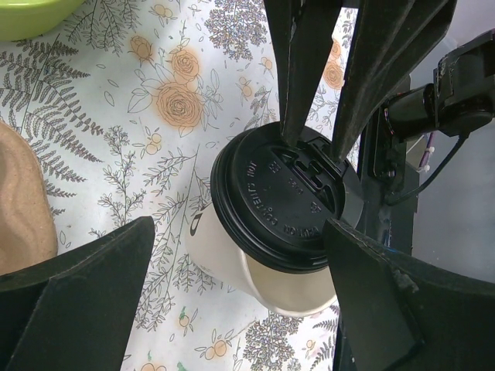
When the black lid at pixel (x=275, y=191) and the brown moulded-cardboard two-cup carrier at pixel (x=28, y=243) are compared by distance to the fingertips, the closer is the black lid.
